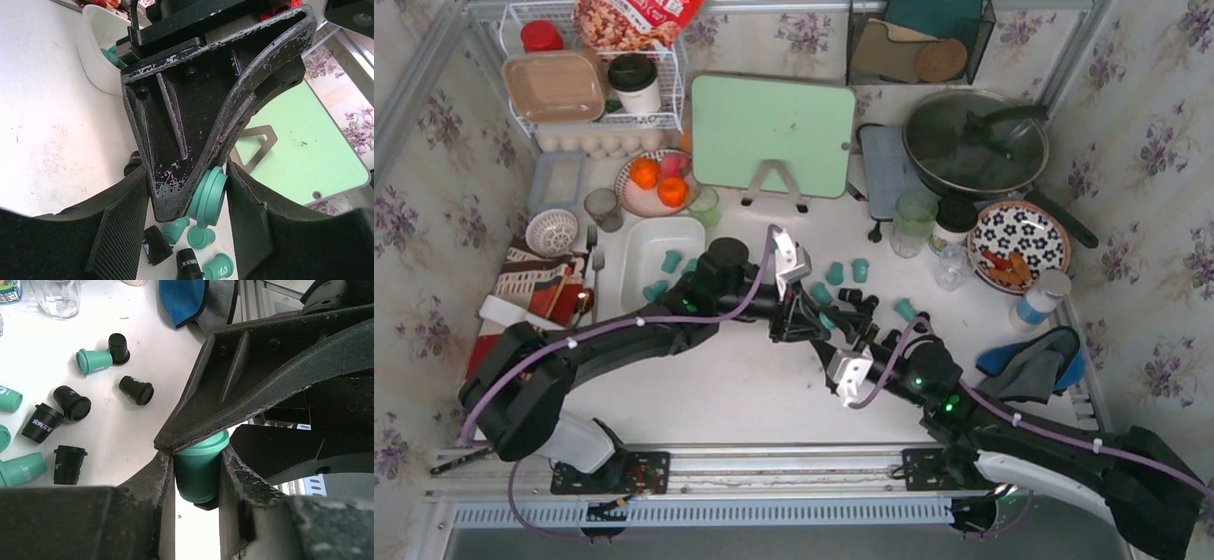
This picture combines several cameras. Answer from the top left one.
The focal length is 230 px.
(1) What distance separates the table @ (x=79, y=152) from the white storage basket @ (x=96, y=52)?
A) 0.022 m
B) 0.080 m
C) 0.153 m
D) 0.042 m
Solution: C) 0.153 m
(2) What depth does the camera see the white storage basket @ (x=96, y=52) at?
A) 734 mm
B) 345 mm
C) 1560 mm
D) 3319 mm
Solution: B) 345 mm
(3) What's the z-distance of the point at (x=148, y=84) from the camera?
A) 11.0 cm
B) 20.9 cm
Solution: A) 11.0 cm
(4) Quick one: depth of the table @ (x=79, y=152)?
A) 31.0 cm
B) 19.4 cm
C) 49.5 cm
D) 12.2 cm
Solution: A) 31.0 cm
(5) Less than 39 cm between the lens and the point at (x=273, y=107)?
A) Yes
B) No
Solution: B) No
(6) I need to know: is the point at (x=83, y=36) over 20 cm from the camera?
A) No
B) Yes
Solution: B) Yes
